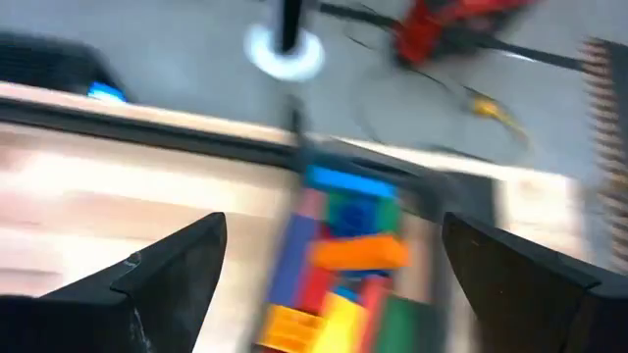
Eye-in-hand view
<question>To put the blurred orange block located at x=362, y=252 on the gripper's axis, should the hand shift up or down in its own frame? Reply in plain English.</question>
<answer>In the gripper's frame, pointing straight at the blurred orange block located at x=362, y=252 requires the gripper to move down.</answer>
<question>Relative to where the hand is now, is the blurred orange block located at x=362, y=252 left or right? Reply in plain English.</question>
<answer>To center on the blurred orange block located at x=362, y=252, the arm must translate right.</answer>
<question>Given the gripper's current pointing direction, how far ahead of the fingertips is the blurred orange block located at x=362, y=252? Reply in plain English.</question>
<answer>Measured along the approach axis, the fingertips are short of the blurred orange block located at x=362, y=252 by 124 mm.</answer>
